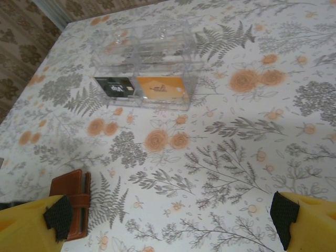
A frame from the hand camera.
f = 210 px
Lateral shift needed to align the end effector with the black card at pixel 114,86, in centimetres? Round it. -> left by 11 centimetres
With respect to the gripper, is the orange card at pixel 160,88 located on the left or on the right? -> left
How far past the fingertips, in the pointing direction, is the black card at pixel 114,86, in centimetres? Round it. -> 33 centimetres
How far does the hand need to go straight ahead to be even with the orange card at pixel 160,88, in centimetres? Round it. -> 28 centimetres
